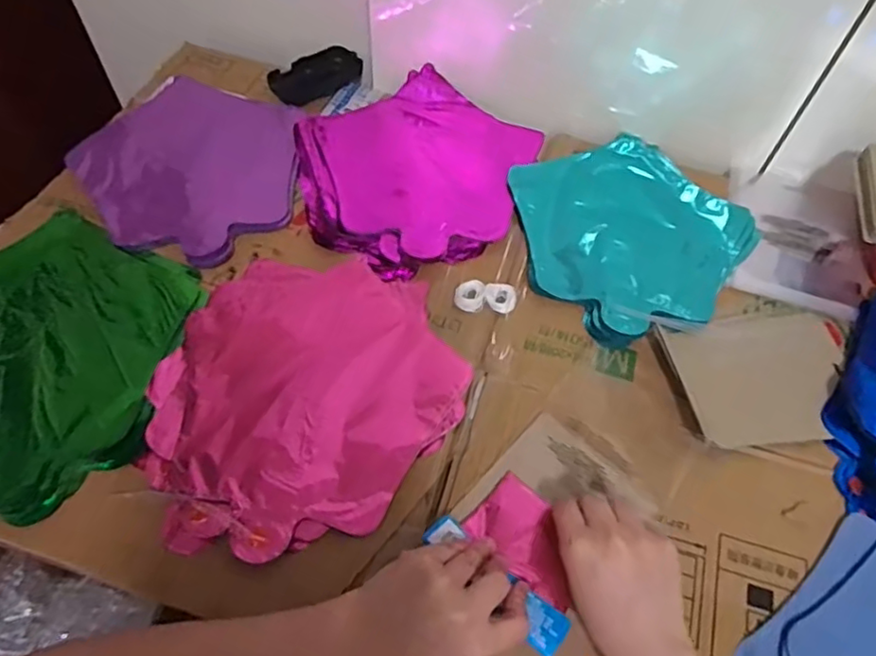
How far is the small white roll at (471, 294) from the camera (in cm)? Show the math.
Edge pixels: (470, 280), (470, 313)
Physical span: about 3.0 cm
Span in the image = 313 - 280 = 33 px
Focal length: about 630 px
Distance from the camera = focal length * physical span / span in the image = 630 * 3.0 / 33 = 57.3 cm
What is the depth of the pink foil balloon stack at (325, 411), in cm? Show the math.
Edge pixels: (146, 395), (466, 395)
Physical span: about 25.9 cm
Span in the image = 466 - 146 = 320 px
Distance from the camera = focal length * physical span / span in the image = 630 * 25.9 / 320 = 51.0 cm
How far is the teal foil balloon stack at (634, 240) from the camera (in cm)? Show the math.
Edge pixels: (508, 171), (714, 312)
Physical span: about 24.2 cm
Span in the image = sqrt((714 - 508)^2 + (312 - 171)^2) = 250 px
Distance from the camera = focal length * physical span / span in the image = 630 * 24.2 / 250 = 61.0 cm
